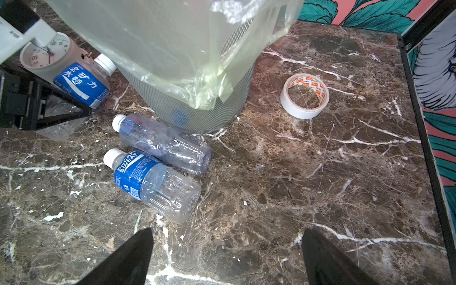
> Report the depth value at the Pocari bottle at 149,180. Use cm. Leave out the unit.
22.9
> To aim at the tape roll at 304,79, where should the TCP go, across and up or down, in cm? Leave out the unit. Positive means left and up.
-17.6, 5.4
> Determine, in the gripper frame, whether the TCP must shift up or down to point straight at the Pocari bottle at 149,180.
down
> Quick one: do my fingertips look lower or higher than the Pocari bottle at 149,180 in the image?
lower
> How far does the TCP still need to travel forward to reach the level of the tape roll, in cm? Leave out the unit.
31.0
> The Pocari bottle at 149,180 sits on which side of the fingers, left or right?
left
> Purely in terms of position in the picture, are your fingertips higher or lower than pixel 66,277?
higher
